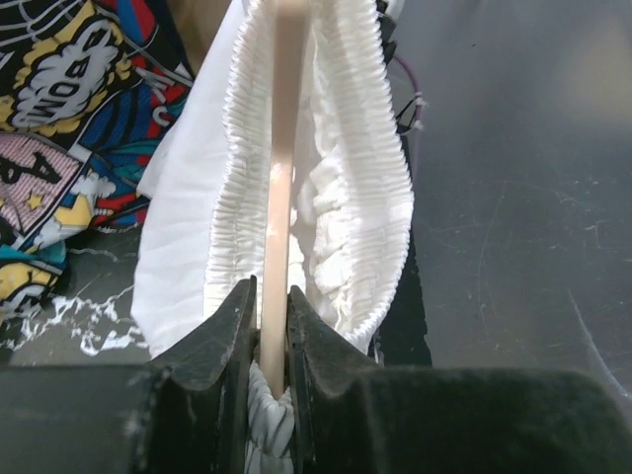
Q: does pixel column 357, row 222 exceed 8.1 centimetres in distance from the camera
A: yes
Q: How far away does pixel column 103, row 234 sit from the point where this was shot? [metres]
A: 0.441 metres
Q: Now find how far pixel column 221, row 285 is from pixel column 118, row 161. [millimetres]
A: 353 millimetres
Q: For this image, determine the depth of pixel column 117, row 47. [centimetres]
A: 35.3 centimetres
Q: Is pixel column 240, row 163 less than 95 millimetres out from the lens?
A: no
